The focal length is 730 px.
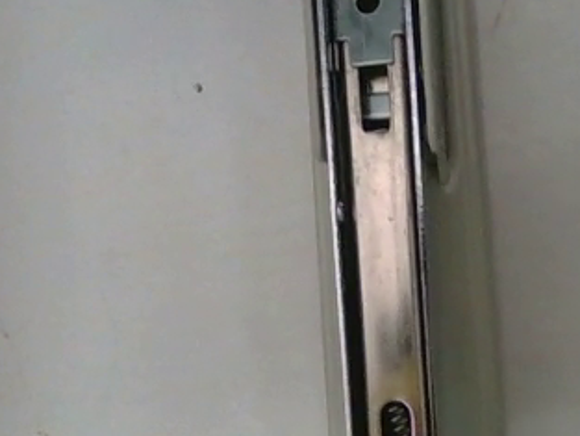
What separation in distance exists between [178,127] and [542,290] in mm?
83

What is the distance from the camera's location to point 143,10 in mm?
164

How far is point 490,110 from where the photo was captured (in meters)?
0.142

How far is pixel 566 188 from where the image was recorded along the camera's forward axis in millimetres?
137

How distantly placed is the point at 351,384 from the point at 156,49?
0.281 ft

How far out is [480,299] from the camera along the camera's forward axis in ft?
0.466

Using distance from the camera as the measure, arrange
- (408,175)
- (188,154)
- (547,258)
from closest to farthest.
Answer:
(408,175), (547,258), (188,154)

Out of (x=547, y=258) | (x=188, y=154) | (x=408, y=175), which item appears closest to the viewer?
(x=408, y=175)

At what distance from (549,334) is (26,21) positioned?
130 millimetres

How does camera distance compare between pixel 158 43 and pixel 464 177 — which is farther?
pixel 158 43

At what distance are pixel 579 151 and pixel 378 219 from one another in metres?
0.046

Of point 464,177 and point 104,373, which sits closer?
point 464,177

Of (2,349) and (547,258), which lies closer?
(547,258)

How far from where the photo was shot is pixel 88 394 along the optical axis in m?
0.170

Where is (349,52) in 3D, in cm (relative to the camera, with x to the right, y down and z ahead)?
(1.0, -2.6, 12.1)

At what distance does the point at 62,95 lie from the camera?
0.560ft

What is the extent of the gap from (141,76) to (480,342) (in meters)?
0.091

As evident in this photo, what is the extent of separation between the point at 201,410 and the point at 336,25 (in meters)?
0.088

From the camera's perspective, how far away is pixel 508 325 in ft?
0.460

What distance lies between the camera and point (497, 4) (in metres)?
0.141

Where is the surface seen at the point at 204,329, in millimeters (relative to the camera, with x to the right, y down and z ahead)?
(-18, 24, 161)

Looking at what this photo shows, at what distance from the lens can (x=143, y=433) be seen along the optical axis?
16.6 centimetres

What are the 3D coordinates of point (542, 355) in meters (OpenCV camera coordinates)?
(0.050, 0.027, 0.138)
